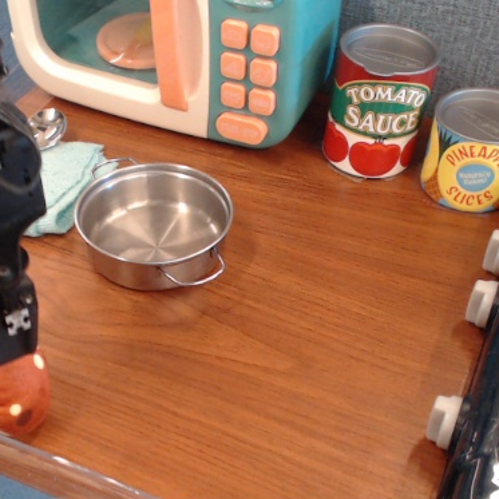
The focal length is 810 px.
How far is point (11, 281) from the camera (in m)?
0.336
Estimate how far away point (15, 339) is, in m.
0.384
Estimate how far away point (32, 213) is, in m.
0.369
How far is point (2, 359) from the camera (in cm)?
38.7
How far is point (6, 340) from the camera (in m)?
0.381
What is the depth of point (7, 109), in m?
0.351
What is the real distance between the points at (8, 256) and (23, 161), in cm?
4.2
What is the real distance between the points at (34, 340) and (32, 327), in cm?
1.0
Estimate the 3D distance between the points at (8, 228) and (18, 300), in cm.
3.4
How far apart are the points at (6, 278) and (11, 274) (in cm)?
0.3
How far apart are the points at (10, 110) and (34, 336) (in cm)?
10.3
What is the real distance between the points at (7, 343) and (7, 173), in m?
0.082
